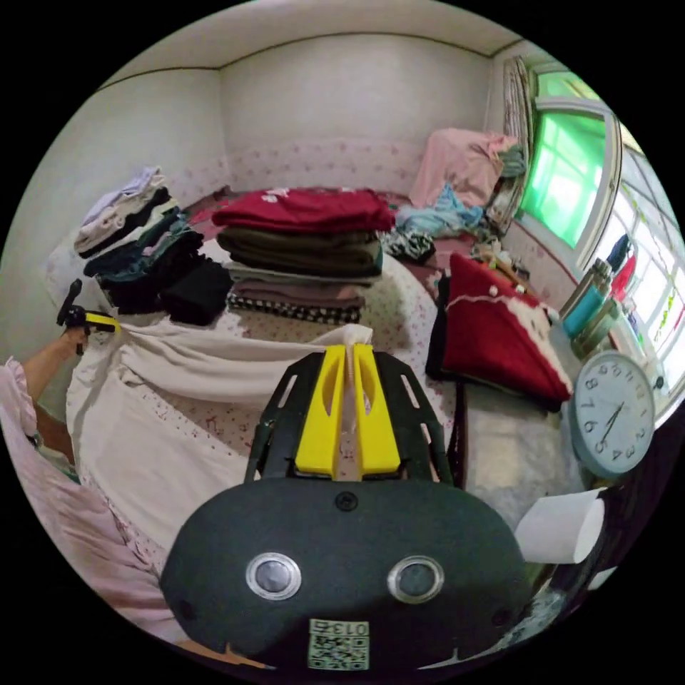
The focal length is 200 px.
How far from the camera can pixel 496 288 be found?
0.42 metres

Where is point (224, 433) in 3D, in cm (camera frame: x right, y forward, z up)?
(-30.3, 42.8, -20.9)

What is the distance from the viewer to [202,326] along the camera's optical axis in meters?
0.63

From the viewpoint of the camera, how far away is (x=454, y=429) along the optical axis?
45.8 cm

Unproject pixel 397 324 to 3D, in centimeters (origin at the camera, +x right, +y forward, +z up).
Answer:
(17.9, 66.0, 8.8)

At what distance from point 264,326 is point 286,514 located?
0.66m

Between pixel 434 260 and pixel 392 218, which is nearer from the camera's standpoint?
pixel 392 218

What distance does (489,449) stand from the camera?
0.38 meters

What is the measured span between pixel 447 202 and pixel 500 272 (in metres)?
0.93

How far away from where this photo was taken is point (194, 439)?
16.00 inches

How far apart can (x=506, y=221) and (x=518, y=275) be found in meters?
0.79

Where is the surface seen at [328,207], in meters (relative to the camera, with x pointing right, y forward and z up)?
(-0.041, 0.432, 0.357)

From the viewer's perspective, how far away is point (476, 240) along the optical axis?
1387 millimetres

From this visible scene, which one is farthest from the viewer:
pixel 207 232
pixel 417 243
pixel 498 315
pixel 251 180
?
pixel 251 180

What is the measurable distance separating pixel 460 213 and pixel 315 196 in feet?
5.14

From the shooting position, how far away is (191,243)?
717 mm

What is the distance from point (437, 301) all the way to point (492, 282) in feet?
1.09

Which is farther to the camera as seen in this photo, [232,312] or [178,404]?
[232,312]

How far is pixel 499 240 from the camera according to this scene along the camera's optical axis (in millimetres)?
1436

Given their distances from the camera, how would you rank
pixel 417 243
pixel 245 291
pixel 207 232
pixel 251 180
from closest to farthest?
pixel 245 291 → pixel 417 243 → pixel 207 232 → pixel 251 180

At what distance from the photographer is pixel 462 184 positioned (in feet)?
4.39

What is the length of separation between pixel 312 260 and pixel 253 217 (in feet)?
0.65
